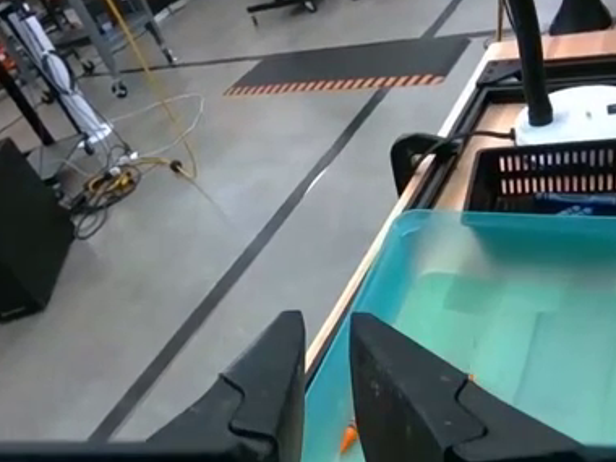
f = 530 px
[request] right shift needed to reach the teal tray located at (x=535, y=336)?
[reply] Yep
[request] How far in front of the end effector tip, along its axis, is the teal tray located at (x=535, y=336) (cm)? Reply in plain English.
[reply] Something like 25.3 centimetres.
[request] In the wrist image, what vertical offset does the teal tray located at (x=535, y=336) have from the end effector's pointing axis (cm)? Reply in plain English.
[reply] Moving 14.6 centimetres down aligns it.
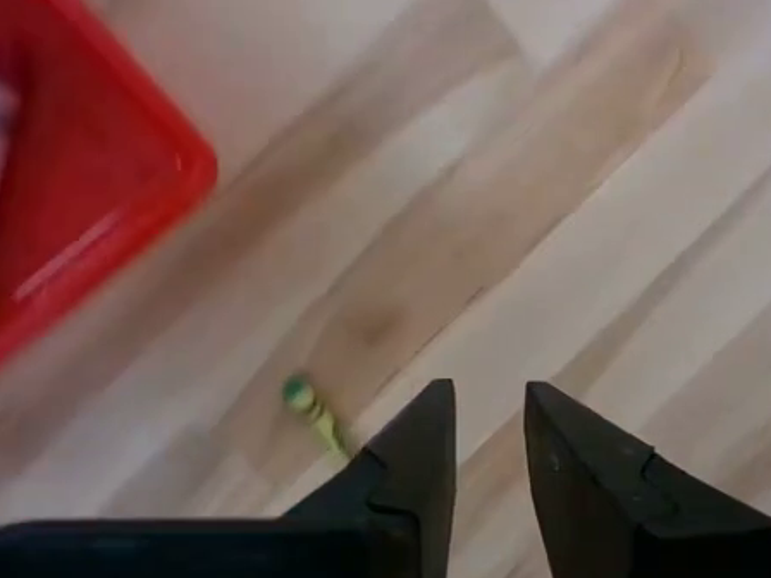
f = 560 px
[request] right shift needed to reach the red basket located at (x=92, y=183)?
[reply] Nope
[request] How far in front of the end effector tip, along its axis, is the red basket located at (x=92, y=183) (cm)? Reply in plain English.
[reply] Something like 6.8 centimetres.
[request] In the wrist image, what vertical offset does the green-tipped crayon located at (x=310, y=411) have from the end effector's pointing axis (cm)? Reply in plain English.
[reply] Moving 4.7 centimetres down aligns it.
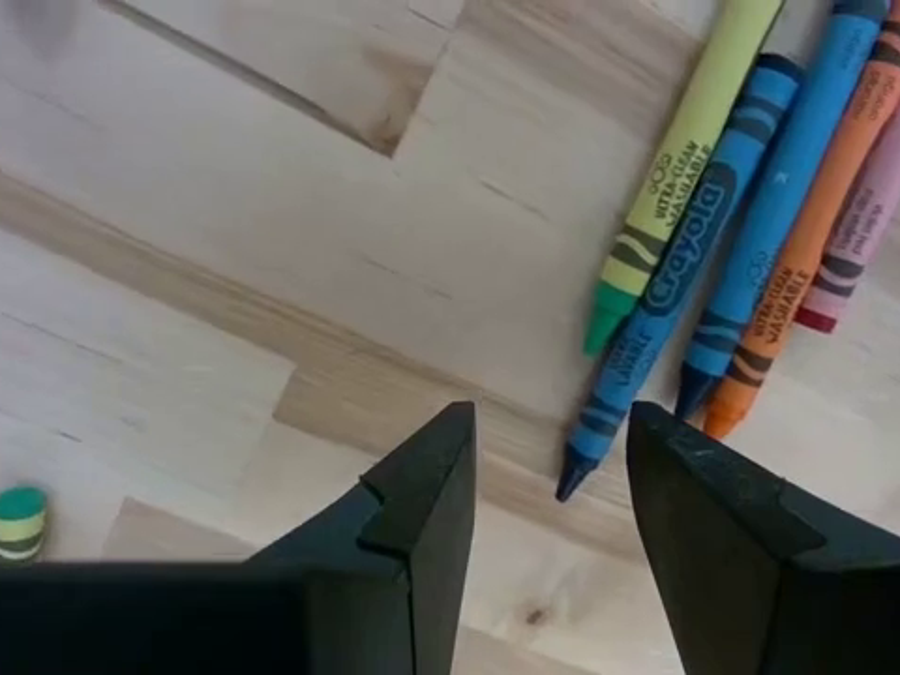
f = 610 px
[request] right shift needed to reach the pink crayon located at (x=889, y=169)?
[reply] Yep
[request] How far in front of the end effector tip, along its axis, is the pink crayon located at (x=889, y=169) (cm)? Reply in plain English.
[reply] Something like 1.6 centimetres.
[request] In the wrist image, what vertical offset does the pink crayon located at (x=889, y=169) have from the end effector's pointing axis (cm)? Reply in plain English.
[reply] Moving 4.5 centimetres up aligns it.
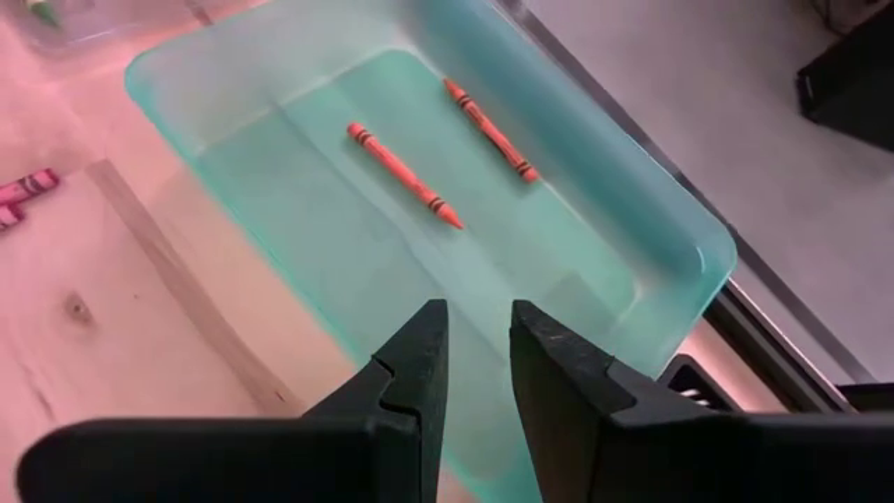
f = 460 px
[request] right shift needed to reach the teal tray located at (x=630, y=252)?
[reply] Yep
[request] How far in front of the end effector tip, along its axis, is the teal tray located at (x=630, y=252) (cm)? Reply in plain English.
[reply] Something like 17.7 centimetres.
